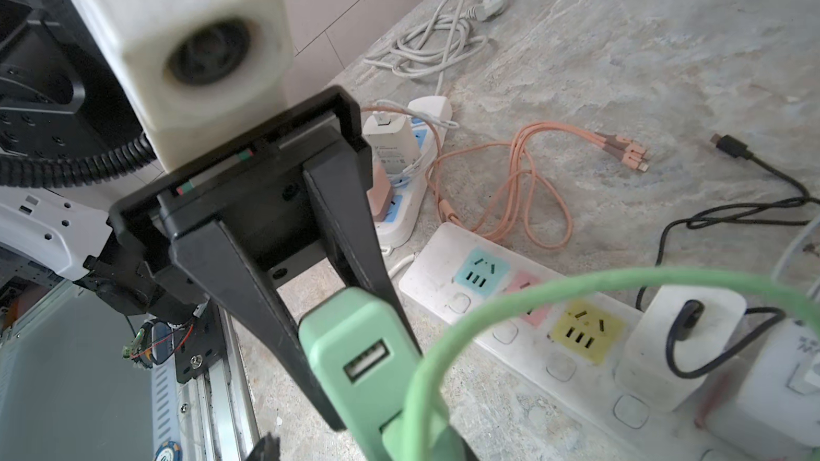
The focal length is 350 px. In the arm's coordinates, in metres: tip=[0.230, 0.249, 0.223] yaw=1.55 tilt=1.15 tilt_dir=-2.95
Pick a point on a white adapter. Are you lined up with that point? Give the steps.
White adapter: at (643, 374)
Going straight down, the gripper lands at: (354, 458)
Error right in the picture ≈ 0.104 m
Error up in the picture ≈ 0.044 m
Picture right, in the arm's axes = (cos(yaw), sin(yaw)) = (cos(1.55), sin(1.55)) = (0.021, 1.000)
Picture up, in the arm's axes = (-sin(yaw), cos(yaw)) = (-1.000, 0.021)
Move = error right × picture right + error up × picture up = 0.104 × (0.021, 1.000) + 0.044 × (-1.000, 0.021) = (-0.042, 0.105) m
Target = tip + move = (0.230, 0.249) + (-0.042, 0.105) = (0.188, 0.354) m
Distance to move = √((-0.042)² + 0.105²) = 0.113 m
Lined up (within 0.02 m)? 0.113 ≥ 0.02, so no
